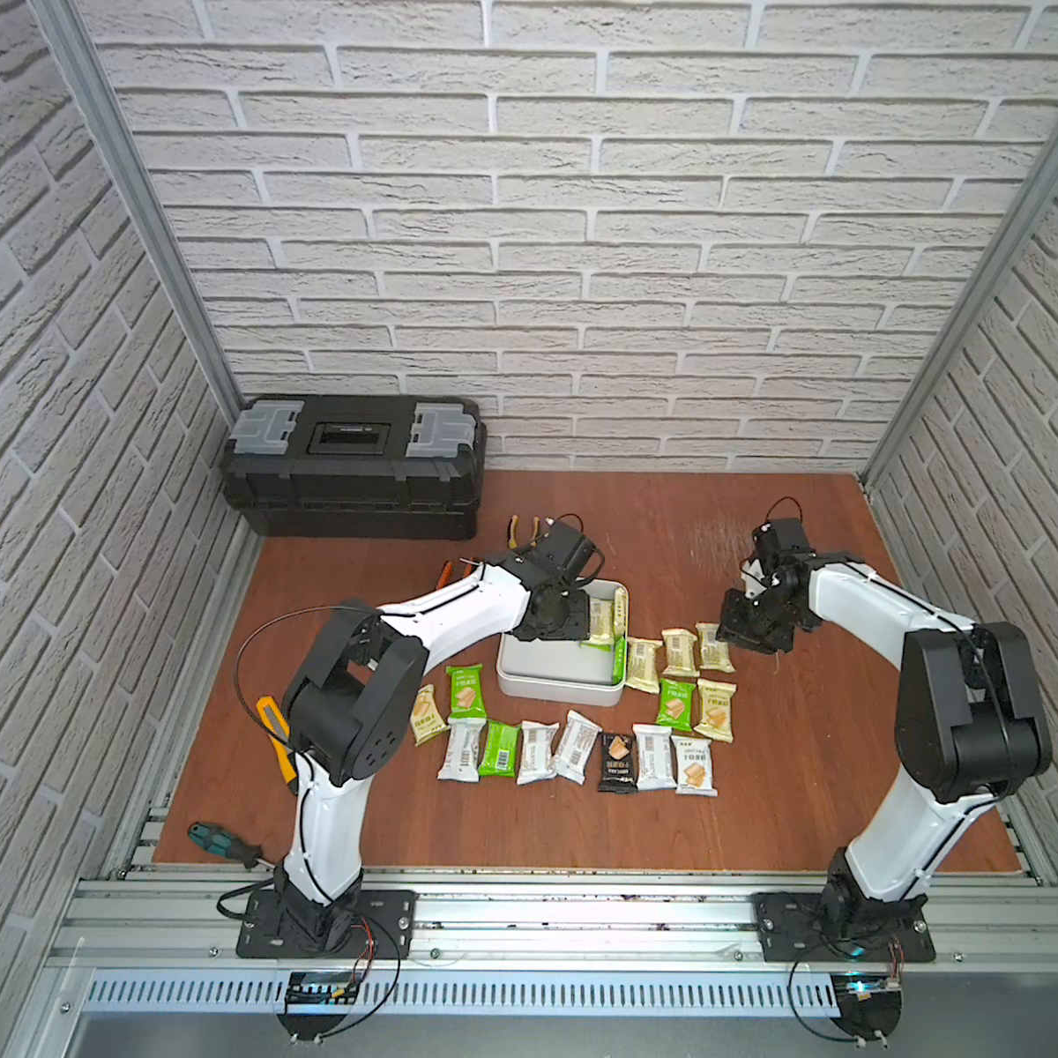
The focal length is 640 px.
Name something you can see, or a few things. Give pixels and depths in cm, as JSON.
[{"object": "black cookie packet", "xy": [617, 749], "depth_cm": 87.6}, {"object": "black toolbox", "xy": [373, 467], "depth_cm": 99.7}]
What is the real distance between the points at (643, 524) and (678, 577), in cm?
13.1
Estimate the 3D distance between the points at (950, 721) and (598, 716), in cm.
49.9
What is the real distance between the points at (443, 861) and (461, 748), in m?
0.14
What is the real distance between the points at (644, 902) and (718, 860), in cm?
10.9
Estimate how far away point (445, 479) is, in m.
0.99
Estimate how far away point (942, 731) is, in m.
0.49
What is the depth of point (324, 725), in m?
0.52
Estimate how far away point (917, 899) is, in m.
0.64
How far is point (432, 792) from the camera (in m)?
0.86
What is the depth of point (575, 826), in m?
0.83
